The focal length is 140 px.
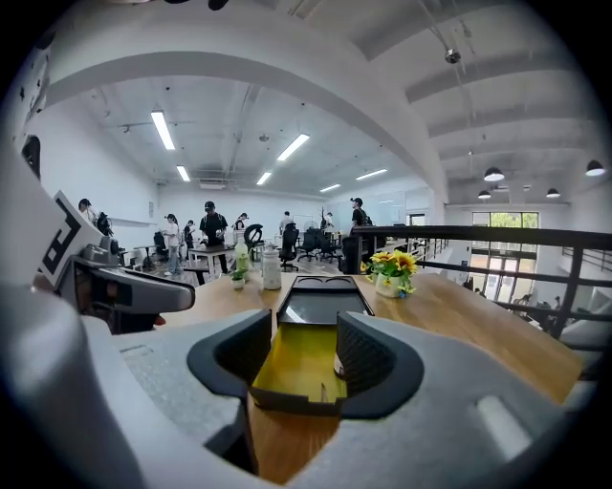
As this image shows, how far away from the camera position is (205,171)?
4.510m

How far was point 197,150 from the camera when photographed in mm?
3181

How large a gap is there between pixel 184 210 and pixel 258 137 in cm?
398.6

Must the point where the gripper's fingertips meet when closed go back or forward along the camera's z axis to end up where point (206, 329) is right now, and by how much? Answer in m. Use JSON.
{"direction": "back", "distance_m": 0.055}

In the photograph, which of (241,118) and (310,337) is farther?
(241,118)

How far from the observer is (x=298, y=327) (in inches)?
11.53

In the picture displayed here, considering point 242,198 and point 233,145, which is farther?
point 242,198

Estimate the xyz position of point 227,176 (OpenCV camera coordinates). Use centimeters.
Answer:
(-294.2, -257.6, 490.2)

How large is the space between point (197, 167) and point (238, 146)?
2060mm

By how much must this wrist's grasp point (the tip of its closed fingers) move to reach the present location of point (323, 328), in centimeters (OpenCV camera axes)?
(5.3, 14.2, 19.5)

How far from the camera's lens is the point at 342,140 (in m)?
3.514

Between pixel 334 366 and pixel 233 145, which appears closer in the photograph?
pixel 334 366

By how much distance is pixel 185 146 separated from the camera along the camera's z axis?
2833 millimetres

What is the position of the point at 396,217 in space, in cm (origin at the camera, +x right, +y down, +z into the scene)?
(315.6, -87.5, 438.8)

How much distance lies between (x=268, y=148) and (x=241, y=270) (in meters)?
4.398

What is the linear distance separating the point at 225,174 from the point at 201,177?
0.918 m

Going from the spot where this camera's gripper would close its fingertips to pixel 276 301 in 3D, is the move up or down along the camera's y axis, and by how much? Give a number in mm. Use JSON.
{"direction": "down", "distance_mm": 157}

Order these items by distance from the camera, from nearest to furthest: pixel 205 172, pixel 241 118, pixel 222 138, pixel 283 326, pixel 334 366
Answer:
pixel 334 366 < pixel 283 326 < pixel 241 118 < pixel 222 138 < pixel 205 172

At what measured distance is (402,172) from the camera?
432.0 centimetres

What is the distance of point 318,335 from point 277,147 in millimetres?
4691

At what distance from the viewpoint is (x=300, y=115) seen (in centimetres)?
253.5

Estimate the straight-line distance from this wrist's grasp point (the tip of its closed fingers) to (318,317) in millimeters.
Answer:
222

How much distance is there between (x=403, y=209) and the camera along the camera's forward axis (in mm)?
4243

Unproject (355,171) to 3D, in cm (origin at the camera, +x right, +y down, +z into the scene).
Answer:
(201.2, -279.1, 511.7)

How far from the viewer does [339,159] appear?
4.630 metres

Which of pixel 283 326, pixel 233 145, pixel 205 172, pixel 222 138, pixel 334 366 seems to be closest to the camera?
pixel 334 366

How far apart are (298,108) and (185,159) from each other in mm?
3750
